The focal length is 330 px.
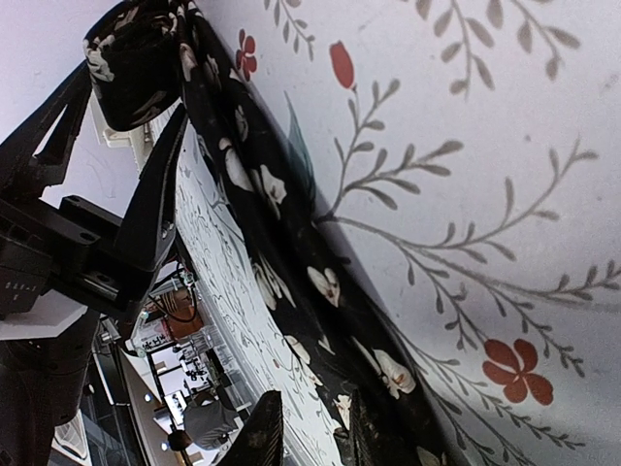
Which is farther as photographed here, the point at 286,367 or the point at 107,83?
the point at 286,367

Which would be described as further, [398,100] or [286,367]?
[286,367]

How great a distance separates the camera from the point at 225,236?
0.633 feet

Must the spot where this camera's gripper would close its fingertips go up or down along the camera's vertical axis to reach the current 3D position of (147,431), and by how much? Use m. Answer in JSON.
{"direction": "down", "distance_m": 2.448}

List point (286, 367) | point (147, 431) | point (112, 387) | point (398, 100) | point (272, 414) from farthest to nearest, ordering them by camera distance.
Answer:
point (147, 431)
point (112, 387)
point (286, 367)
point (272, 414)
point (398, 100)

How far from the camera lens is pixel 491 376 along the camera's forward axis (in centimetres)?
4.9

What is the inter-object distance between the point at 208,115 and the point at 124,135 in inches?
17.55

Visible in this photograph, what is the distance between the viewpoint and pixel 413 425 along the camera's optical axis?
0.229 feet

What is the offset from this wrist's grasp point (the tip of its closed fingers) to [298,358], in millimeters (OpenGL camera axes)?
(-7, -5, -48)

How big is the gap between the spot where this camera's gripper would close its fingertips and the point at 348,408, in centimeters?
1.1

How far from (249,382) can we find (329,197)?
354mm

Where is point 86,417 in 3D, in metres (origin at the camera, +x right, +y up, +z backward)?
(-3.450, -2.867, -3.700)

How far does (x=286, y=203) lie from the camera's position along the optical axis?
0.09m

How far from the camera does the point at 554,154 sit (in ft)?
0.10

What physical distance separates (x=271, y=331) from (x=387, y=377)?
109mm

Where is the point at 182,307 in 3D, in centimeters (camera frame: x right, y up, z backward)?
(-36.2, -21.5, -86.6)

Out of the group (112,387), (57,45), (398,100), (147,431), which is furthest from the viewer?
(147,431)

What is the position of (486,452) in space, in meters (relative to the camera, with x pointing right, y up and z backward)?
(0.038, -0.048, -0.054)

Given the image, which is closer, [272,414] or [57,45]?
[272,414]

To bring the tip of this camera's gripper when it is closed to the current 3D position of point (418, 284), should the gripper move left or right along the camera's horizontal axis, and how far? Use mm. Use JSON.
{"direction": "right", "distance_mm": 19}

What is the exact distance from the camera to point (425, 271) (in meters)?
0.06

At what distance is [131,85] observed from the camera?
121mm

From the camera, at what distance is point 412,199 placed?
54mm

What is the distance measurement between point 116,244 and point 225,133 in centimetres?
7.0

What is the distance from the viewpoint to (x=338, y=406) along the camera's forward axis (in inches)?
4.10

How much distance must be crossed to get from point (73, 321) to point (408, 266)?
0.531 feet

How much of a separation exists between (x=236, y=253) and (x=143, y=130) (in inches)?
16.16
